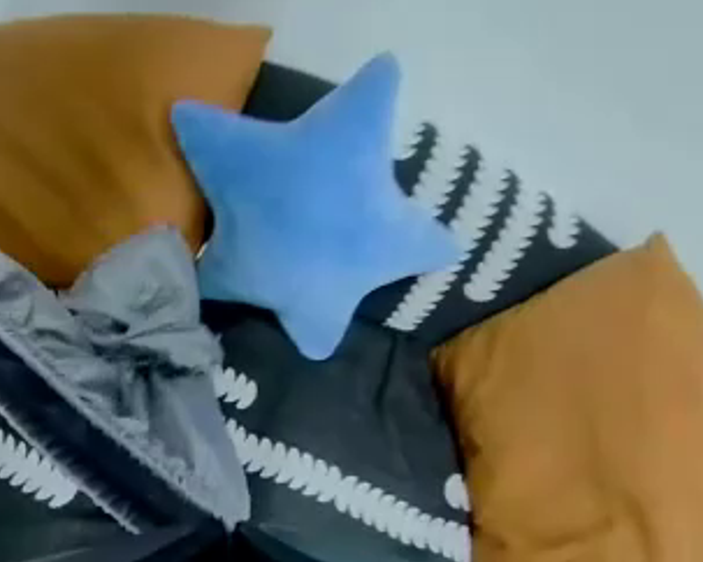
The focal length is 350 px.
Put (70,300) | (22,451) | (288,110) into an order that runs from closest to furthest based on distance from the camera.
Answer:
1. (22,451)
2. (70,300)
3. (288,110)

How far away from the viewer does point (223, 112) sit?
0.365 metres

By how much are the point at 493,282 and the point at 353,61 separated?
36.9cm

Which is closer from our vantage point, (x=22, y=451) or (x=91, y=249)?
(x=22, y=451)

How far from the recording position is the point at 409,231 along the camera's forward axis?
16.45 inches

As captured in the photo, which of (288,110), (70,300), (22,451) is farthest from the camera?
(288,110)

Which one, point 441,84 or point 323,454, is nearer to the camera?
point 323,454

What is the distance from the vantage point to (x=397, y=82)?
37.2cm

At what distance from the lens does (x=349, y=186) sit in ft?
1.215

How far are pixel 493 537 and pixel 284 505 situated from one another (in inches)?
10.34

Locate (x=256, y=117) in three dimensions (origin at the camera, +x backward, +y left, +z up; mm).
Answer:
(-458, 117, 227)

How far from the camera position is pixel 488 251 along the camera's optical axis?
53.9cm

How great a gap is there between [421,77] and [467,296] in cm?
31.8

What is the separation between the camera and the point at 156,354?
36.8cm

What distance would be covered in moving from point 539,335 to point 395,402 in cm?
21.9

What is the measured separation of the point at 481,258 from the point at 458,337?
0.127m

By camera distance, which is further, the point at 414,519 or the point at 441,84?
the point at 441,84

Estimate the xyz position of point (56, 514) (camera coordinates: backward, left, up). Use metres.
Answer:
(-0.220, 0.288, -0.238)

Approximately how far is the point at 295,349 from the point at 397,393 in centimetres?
16.7

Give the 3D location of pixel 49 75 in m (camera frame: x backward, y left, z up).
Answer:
(-0.309, 0.342, 0.282)

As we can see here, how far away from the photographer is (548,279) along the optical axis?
552 mm

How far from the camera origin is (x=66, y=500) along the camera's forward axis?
232 millimetres

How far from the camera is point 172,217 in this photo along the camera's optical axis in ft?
1.251
